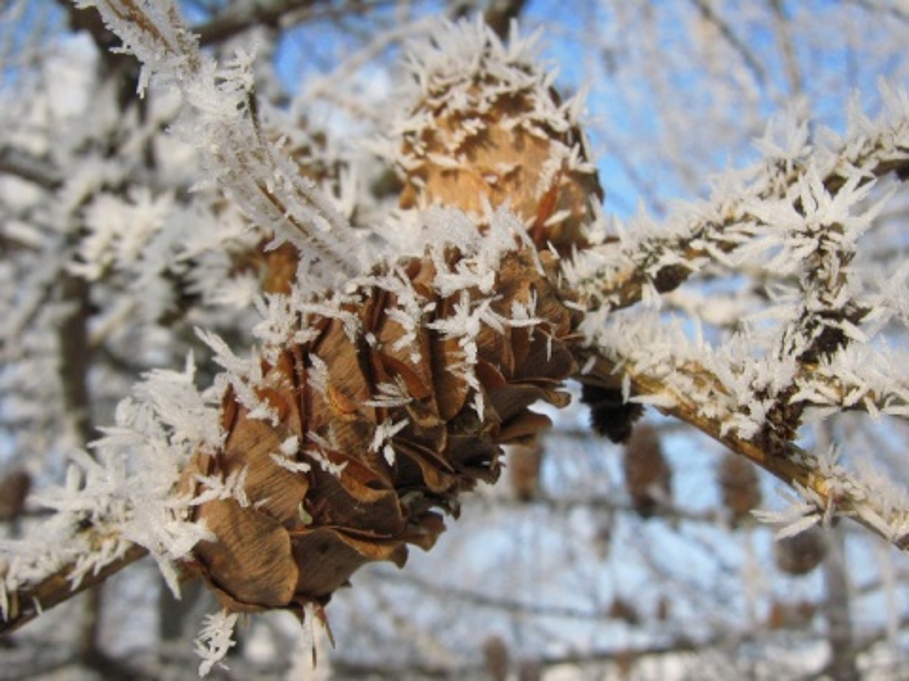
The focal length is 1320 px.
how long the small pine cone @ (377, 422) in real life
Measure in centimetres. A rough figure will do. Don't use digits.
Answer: three centimetres
